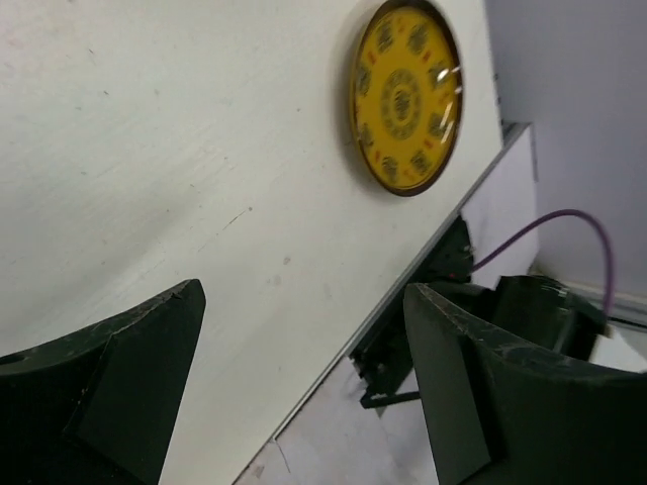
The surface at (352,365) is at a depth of 34.7 cm.
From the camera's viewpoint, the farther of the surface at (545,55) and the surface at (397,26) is the surface at (545,55).
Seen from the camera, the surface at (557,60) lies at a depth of 43.5 cm.
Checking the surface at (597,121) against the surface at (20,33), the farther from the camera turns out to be the surface at (597,121).
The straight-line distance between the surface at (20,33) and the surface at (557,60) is 49.1 cm.
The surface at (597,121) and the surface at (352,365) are 39.9 cm apart.
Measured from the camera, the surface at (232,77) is 22.0 cm away.
